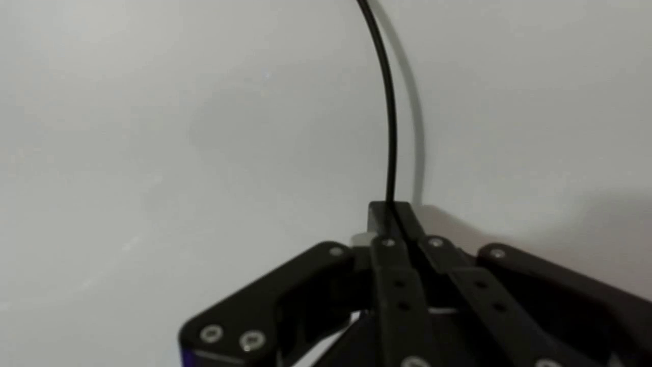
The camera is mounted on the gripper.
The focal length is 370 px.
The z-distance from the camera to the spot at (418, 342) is 7.4 cm.
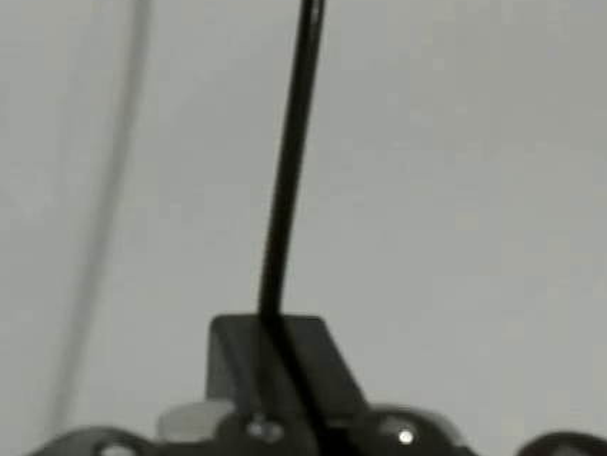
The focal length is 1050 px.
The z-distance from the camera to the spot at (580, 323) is 28.9 cm.
